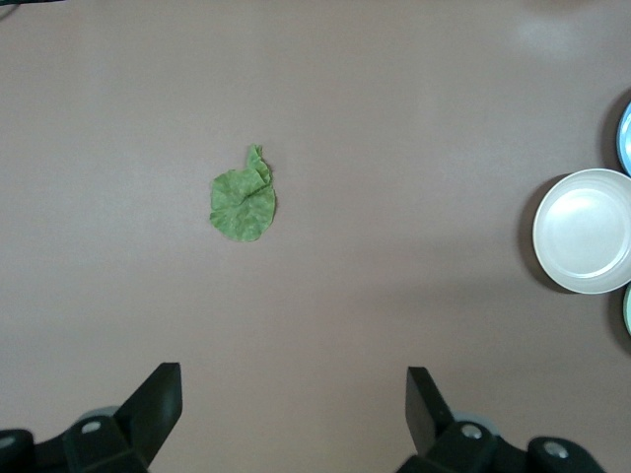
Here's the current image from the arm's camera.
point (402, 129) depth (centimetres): 60
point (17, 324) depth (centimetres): 61
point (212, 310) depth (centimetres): 62
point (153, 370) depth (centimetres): 62
